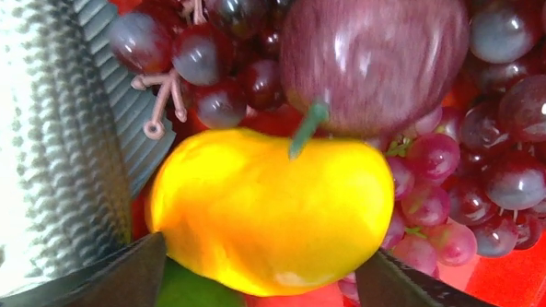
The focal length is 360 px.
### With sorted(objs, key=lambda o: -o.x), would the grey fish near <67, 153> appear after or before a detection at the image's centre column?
after

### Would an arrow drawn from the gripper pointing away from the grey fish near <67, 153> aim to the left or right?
right

